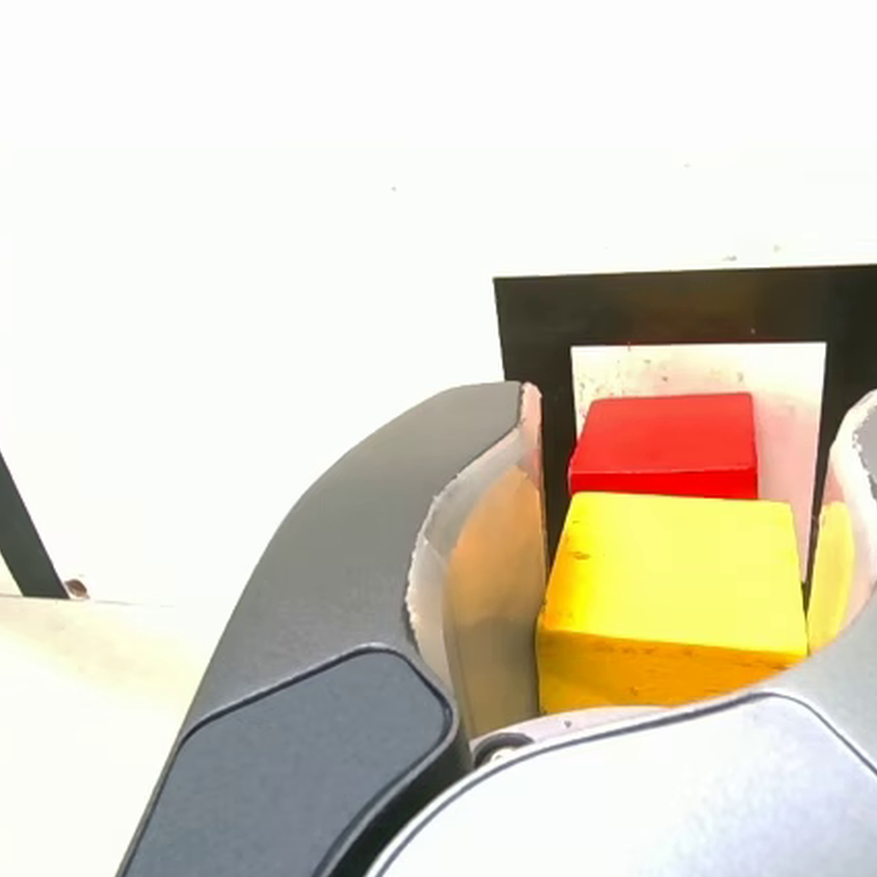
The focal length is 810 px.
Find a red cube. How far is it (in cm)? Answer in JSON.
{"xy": [659, 445], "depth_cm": 18.0}
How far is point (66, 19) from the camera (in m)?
0.188
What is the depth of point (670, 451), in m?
0.176
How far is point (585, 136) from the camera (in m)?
0.178
